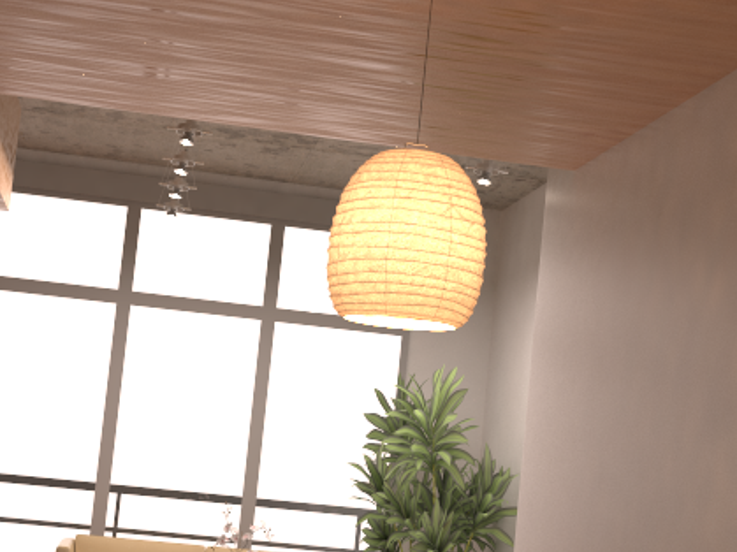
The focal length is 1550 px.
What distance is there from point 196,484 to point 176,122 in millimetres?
2719

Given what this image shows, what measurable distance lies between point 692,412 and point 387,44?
1580 mm

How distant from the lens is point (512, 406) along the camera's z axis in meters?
10.4

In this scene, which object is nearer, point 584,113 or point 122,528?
point 584,113

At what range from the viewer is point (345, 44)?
5262mm

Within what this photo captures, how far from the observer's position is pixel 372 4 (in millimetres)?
4788

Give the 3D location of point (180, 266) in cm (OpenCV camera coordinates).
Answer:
(-133, -6, 1098)

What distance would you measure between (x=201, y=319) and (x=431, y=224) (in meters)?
7.23

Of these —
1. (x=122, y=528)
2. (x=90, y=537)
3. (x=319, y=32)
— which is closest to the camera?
(x=319, y=32)

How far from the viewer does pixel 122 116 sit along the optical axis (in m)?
9.56

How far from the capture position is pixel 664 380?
5.39 m

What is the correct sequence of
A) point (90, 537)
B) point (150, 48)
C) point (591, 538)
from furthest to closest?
point (90, 537) → point (591, 538) → point (150, 48)

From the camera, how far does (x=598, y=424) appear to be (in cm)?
607

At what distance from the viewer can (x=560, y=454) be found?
6.55 m

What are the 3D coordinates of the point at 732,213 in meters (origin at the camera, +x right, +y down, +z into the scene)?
(1.16, -0.20, 4.95)

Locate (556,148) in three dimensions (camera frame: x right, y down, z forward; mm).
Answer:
(785, -529, 6486)

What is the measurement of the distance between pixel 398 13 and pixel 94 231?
641cm

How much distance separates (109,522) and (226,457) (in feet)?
3.00

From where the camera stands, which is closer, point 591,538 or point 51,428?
point 591,538

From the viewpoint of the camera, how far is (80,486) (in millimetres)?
10703

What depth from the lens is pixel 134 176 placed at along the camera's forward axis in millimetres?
10958

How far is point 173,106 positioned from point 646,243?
2.04 metres

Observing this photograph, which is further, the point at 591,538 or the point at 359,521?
the point at 359,521
